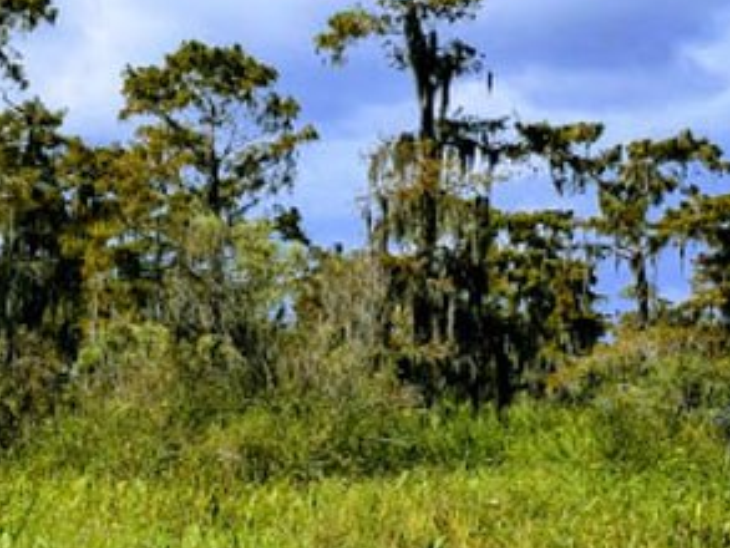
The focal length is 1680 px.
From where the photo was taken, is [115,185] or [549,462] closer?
[549,462]

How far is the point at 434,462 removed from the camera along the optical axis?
20.7 meters

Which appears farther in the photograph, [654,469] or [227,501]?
[654,469]

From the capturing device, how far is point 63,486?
15561 mm

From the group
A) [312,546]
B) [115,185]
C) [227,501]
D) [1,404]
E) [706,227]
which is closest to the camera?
[312,546]

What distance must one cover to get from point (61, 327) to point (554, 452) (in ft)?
50.2

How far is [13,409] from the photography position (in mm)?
25959

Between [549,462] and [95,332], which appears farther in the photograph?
[95,332]

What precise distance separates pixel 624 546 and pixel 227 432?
6.29m

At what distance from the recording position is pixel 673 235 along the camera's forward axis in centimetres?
4571

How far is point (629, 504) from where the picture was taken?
16.2 m

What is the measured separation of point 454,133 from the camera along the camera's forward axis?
34.7 m

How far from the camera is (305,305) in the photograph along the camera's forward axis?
96.4ft

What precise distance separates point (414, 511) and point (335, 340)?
1307 centimetres

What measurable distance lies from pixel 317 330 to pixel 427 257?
7.65 metres

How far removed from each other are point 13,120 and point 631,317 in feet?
57.5

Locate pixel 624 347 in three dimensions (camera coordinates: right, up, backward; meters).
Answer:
(6.04, -1.72, -39.16)

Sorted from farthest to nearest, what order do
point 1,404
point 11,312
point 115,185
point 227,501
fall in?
point 115,185
point 11,312
point 1,404
point 227,501

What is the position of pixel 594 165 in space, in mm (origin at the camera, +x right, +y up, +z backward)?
(5841, 2754, -43072)

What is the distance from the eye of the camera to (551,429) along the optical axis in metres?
21.7

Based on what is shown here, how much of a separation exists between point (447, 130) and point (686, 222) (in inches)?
502

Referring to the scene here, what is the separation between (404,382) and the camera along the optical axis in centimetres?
3053

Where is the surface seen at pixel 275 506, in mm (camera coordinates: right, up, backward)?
(-792, -2057, -14745)
